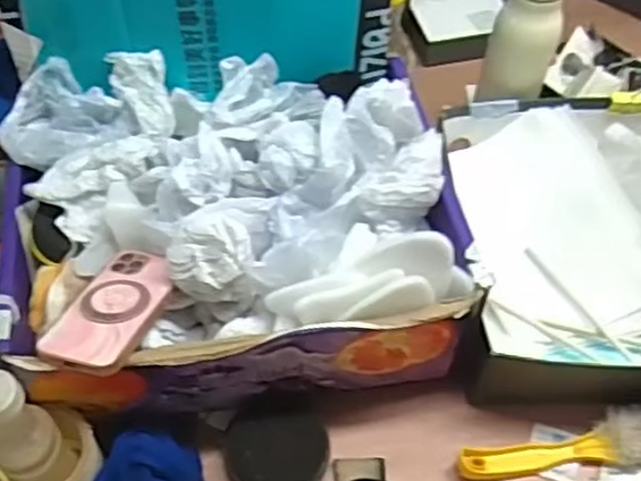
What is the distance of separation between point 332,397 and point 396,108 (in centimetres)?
26.9

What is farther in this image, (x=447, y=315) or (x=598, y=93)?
(x=598, y=93)

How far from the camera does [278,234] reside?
654 millimetres

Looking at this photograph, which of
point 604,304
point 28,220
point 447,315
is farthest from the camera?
point 604,304

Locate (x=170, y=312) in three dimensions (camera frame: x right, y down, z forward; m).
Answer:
(-0.137, 0.066, 0.679)

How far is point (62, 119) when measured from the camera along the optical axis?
0.72 m

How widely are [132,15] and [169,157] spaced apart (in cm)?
13.4

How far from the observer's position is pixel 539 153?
0.82 m

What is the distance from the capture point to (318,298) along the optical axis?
601 mm

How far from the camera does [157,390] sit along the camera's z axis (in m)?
0.65

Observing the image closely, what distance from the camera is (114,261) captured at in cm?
67.1

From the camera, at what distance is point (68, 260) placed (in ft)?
2.19

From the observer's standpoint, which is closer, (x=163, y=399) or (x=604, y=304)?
(x=163, y=399)

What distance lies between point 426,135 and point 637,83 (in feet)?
1.23

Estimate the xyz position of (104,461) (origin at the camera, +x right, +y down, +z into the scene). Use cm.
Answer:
(-18.3, 18.7, 61.9)

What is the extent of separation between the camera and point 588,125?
2.755ft

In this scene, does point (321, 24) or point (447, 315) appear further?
point (321, 24)

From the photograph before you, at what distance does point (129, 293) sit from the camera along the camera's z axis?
0.63 m

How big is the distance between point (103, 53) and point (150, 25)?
0.186 ft

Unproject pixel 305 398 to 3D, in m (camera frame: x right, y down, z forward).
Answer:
(-0.014, 0.147, 0.701)

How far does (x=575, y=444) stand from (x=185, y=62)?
502mm

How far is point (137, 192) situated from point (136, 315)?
0.445ft

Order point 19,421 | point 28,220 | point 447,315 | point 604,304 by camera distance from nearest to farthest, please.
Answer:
point 19,421 → point 447,315 → point 28,220 → point 604,304
